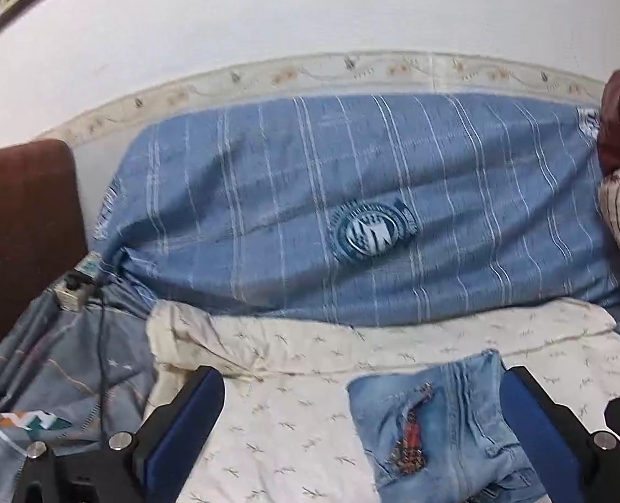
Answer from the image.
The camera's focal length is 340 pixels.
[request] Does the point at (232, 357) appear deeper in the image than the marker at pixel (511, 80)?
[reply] I can't find the marker in this picture.
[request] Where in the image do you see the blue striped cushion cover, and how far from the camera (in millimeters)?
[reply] (361, 203), 600 millimetres
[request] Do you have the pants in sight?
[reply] Yes
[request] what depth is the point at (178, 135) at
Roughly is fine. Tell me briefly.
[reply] About 638 millimetres.
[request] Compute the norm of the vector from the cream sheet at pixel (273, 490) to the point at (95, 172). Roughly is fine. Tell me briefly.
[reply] ~1001 millimetres
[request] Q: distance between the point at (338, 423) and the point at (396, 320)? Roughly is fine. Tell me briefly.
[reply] 221 millimetres or so.
